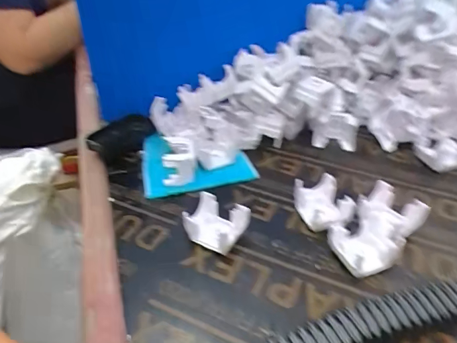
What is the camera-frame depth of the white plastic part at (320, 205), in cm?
44.5
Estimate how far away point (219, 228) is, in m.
0.397
